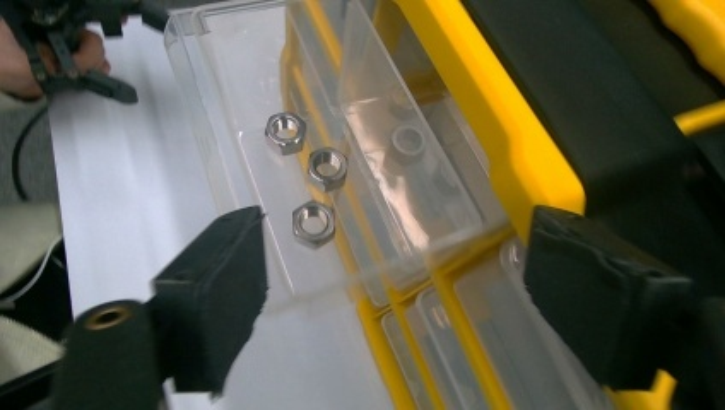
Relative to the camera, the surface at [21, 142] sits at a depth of 109 cm.
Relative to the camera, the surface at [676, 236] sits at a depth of 12 cm.
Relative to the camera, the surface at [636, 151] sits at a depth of 12 cm.
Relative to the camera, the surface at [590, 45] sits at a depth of 14 cm.
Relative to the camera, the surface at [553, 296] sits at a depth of 8 cm.
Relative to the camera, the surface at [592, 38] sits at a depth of 14 cm.
